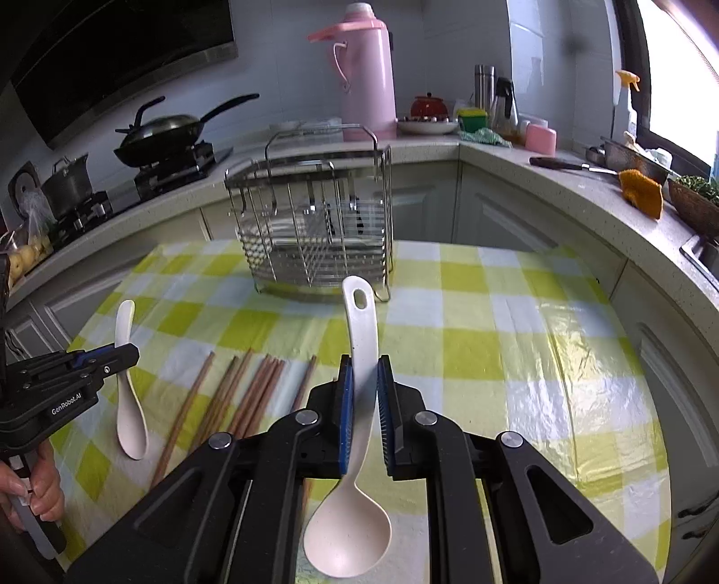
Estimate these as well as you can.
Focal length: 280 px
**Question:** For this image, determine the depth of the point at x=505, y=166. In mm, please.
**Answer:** about 428 mm

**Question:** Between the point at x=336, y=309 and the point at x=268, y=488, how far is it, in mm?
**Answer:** about 252 mm

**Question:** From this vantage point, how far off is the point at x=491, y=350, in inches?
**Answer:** about 9.4 in

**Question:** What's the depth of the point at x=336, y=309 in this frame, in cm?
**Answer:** about 29.7 cm

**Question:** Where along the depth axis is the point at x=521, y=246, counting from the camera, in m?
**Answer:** about 0.492 m

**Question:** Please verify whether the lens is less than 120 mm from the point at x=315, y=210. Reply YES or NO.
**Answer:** NO

